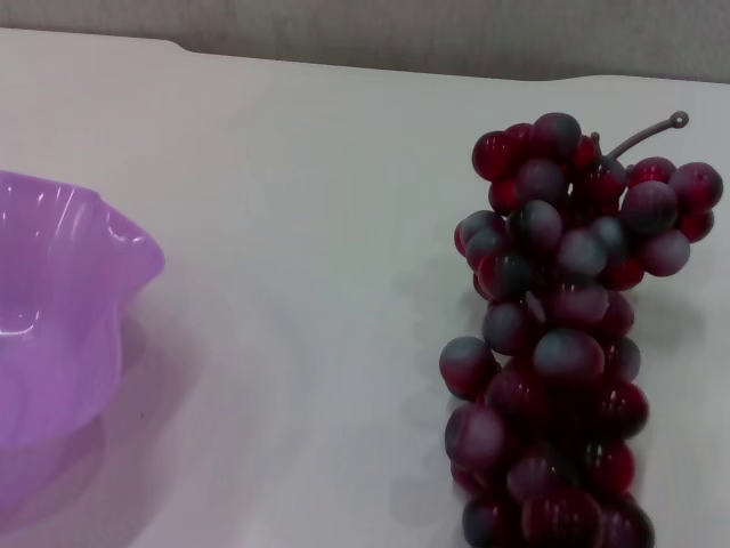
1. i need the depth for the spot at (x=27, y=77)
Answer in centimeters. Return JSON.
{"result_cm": 61.7}
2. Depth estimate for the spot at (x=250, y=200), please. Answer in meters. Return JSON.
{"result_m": 0.401}
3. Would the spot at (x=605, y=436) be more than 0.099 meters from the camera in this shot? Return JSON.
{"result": true}
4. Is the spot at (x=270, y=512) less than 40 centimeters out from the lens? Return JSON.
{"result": true}
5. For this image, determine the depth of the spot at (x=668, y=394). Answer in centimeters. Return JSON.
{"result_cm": 25.5}
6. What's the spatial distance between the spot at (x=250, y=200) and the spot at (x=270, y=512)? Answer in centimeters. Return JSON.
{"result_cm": 21.5}
